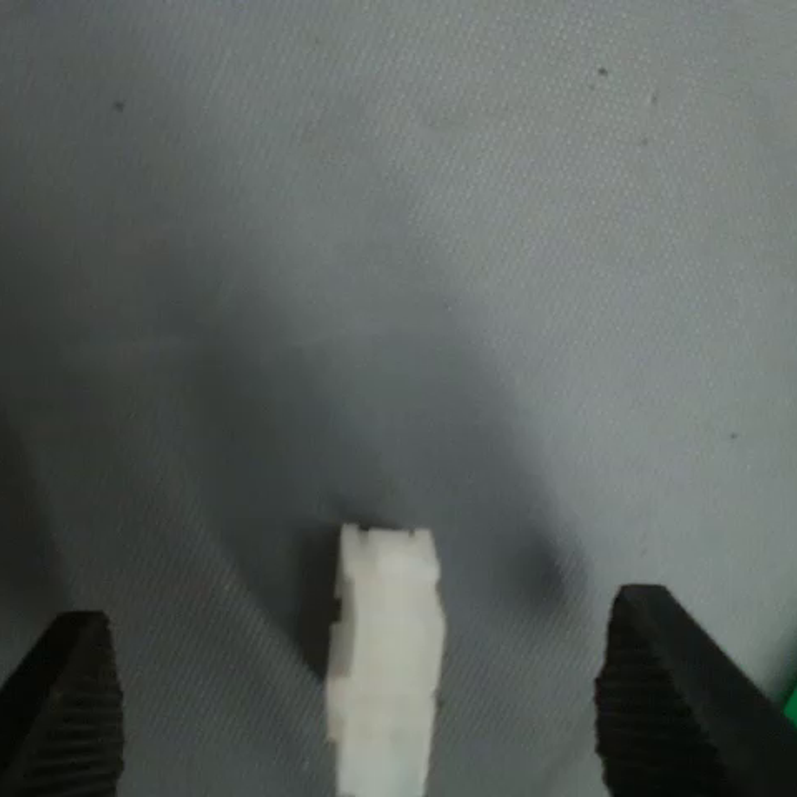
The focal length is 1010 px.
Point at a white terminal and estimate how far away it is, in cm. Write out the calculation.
Location: (382, 656)
Edge pixels: (328, 657), (440, 668)
Apparent size = sqrt((440 - 328)**2 + (668 - 657)**2) = 113 px
True size ~ 1.2 cm
Distance from the camera = focal length * true size / apparent size = 1010 * 1.2 / 113 = 10.7 cm
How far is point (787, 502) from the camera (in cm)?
12.8
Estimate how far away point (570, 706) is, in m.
0.135
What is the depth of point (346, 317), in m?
0.122
